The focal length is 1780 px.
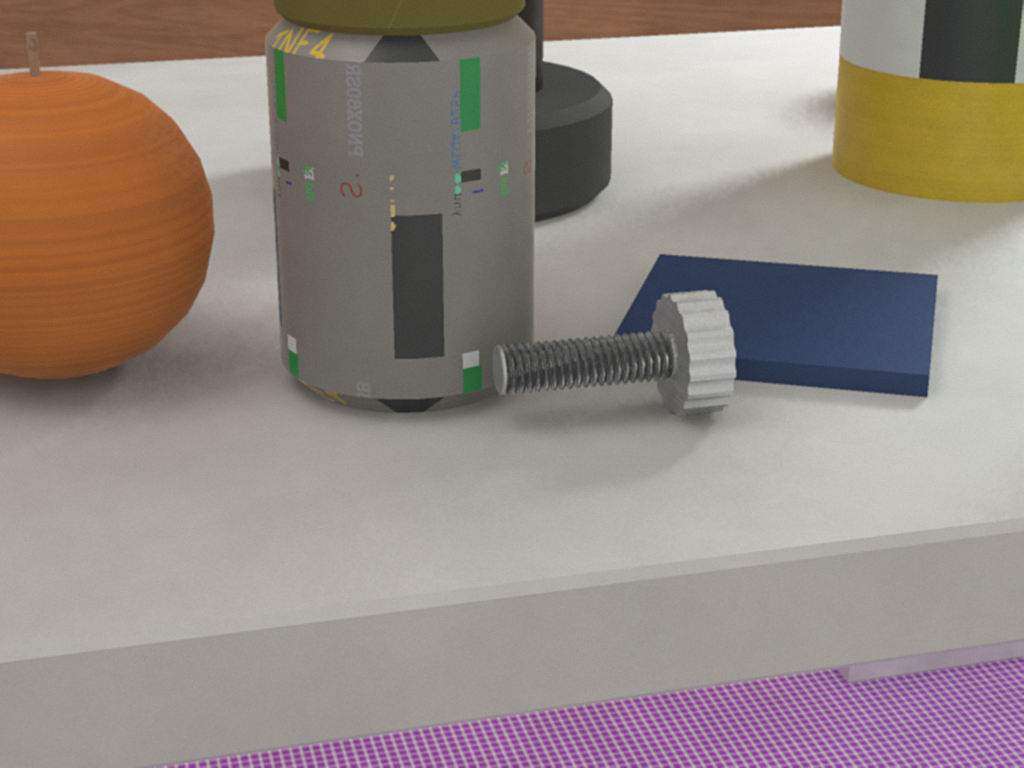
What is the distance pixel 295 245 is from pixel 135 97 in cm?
5.7

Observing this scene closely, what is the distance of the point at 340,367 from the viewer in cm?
41.5

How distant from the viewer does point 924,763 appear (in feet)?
5.759

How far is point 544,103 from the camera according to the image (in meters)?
0.569

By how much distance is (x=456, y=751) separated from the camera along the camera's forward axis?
69.86 inches

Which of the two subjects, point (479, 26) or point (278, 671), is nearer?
point (278, 671)

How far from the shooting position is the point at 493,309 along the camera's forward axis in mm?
415

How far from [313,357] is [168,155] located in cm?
5.9

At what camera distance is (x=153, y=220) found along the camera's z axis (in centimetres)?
41.3

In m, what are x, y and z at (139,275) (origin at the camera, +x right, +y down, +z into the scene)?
(-0.087, -0.025, 0.413)

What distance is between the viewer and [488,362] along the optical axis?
0.419 m

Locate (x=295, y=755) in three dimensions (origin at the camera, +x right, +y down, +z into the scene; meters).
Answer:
(-0.215, 0.369, 1.768)

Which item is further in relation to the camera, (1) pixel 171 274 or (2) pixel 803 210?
(2) pixel 803 210

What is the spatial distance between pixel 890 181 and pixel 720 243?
85mm

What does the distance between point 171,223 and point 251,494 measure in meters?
0.076

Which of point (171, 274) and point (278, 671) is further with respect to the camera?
point (171, 274)

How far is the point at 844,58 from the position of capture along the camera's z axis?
24.01 inches
